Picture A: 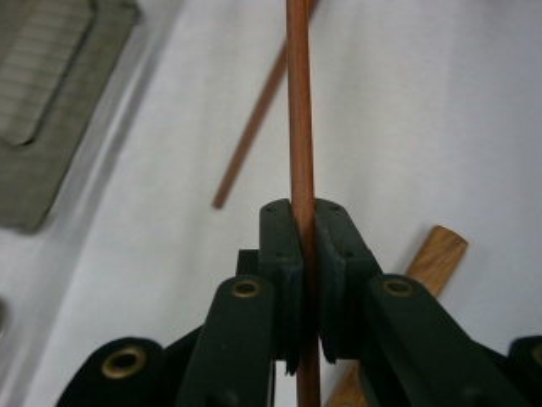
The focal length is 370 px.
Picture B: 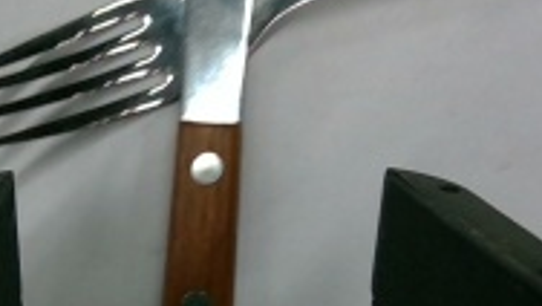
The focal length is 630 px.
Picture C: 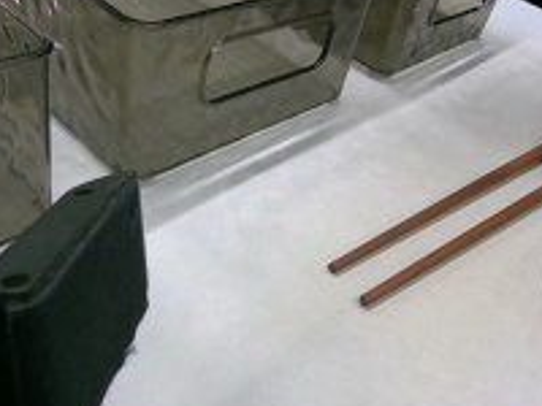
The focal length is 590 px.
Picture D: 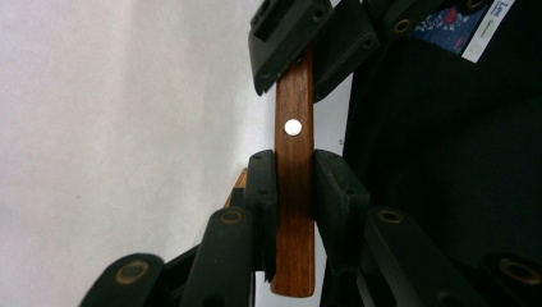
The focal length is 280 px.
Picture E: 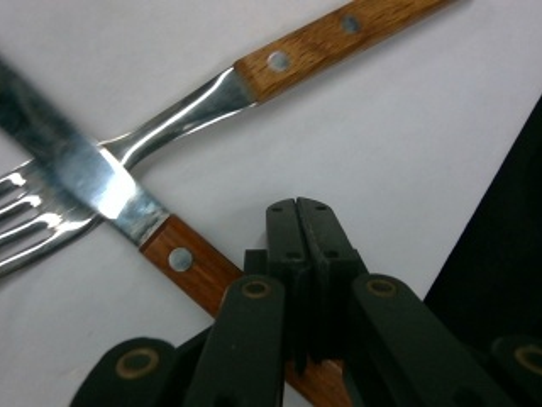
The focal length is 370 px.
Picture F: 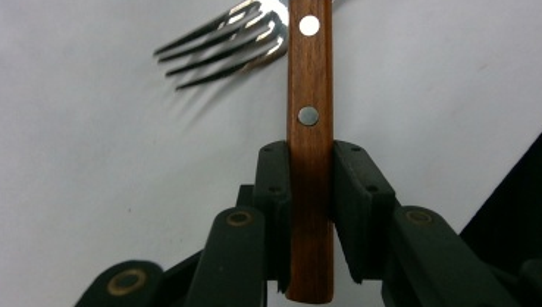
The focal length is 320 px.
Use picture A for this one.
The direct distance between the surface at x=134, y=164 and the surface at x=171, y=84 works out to 0.051 metres.
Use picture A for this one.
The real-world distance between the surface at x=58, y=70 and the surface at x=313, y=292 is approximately 0.161 metres.
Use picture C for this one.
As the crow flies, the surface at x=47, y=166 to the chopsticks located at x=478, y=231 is 0.189 metres.
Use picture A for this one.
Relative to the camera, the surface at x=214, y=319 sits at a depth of 0.062 metres.
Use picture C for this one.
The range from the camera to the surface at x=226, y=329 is 0.210 metres.
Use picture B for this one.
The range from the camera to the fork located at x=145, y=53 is 0.130 metres.
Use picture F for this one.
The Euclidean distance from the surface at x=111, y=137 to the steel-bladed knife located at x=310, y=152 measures 0.077 metres.
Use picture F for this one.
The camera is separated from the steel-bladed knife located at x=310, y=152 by 0.089 metres.
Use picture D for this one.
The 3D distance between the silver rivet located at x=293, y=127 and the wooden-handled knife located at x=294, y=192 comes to 0.020 metres.
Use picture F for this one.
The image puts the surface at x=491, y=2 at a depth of 0.118 metres.
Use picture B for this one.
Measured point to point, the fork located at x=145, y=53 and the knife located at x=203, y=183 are 0.030 metres apart.
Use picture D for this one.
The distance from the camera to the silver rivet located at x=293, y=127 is 0.086 metres.
